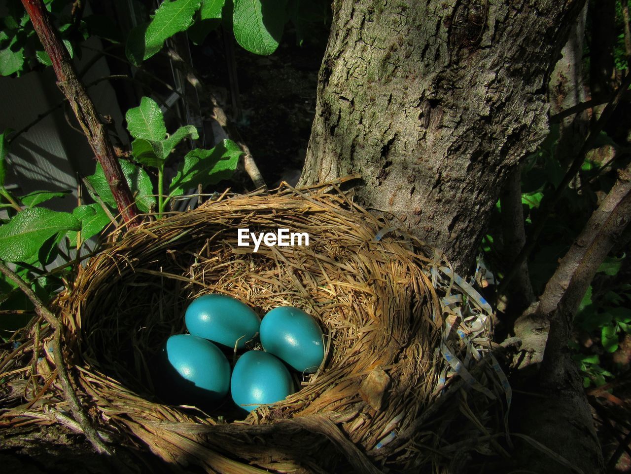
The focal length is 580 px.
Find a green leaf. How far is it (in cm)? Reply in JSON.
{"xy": [205, 167], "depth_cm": 24.5}
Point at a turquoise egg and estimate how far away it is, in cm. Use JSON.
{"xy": [222, 320], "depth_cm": 23.9}
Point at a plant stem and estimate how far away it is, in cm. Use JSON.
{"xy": [160, 191], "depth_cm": 24.4}
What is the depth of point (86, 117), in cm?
21.1
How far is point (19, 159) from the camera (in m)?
0.30
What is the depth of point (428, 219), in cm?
21.8
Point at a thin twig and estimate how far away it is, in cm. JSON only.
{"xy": [221, 119], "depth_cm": 29.2}
